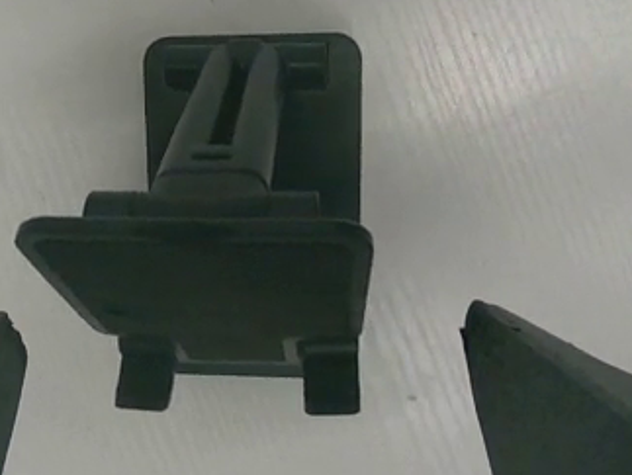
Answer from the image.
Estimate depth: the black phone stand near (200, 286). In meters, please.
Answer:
0.162 meters
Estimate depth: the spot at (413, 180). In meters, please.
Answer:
0.251 meters
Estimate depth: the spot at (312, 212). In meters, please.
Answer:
0.154 meters
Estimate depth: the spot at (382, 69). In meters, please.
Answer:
0.244 meters
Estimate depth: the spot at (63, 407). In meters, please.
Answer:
0.273 meters
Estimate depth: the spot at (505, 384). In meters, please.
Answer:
0.131 meters
